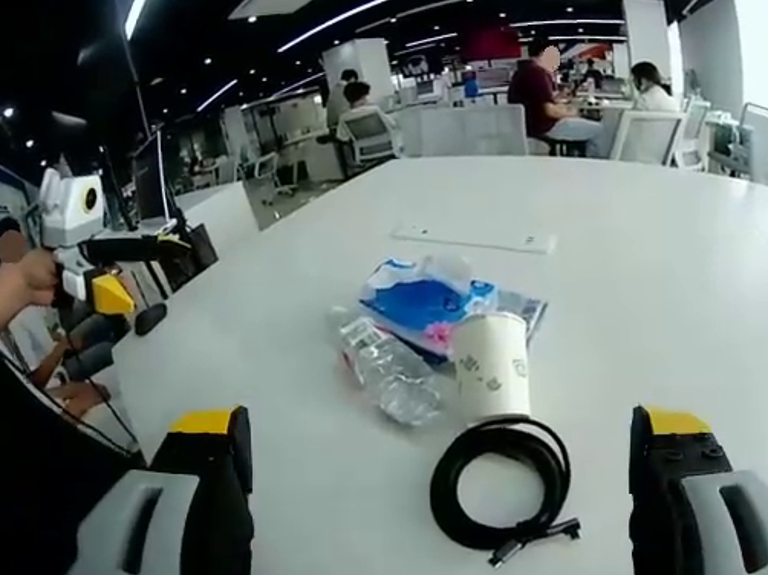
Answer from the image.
the white paper cup physical width = 2.4 in
camera-to-blue plastic tissue pack distance = 13.8 in
depth to the white paper cup = 9.4 in
